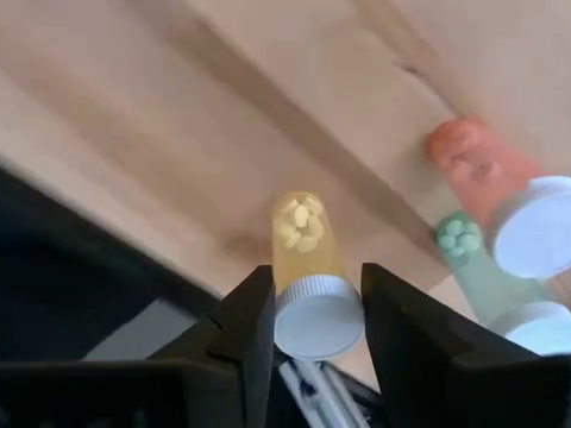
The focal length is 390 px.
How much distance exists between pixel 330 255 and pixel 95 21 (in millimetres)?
110

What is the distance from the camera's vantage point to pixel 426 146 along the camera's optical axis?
0.493 feet

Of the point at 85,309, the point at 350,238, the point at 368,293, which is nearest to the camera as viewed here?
the point at 368,293

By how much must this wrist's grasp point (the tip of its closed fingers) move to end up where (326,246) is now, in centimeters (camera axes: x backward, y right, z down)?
(-1.9, 0.3, -0.7)

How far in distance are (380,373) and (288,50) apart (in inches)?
4.12

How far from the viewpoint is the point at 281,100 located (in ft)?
0.46

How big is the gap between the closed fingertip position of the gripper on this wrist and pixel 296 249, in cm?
2.0

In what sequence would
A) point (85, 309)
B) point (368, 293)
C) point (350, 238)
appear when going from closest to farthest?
point (368, 293) < point (350, 238) < point (85, 309)

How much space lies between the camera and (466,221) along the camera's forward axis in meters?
0.17

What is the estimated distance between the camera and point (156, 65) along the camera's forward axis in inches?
5.32

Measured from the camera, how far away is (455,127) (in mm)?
142

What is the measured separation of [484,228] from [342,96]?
6.8 centimetres

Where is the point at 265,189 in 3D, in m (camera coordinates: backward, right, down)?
(-0.161, -0.008, -0.010)

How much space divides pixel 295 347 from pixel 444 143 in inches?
3.60

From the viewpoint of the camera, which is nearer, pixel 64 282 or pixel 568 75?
pixel 568 75

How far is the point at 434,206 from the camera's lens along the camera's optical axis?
16.4 centimetres

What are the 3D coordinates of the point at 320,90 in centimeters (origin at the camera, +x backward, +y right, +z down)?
(-13.9, 1.3, -4.5)

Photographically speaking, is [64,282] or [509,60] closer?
[509,60]

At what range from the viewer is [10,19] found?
0.13m

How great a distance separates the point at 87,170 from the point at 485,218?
147 millimetres

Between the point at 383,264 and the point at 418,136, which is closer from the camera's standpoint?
the point at 418,136

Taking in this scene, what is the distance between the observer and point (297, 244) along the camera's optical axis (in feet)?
0.43

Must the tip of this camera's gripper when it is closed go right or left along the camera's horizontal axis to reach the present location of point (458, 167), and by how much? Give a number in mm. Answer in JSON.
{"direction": "right", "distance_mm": 50}

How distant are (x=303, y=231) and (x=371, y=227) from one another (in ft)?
0.15

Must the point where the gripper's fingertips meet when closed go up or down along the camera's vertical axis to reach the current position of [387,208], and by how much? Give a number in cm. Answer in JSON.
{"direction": "up", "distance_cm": 2.1}

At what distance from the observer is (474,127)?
14.1 cm

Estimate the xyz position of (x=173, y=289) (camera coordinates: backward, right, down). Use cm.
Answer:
(-18.9, -5.5, 3.7)
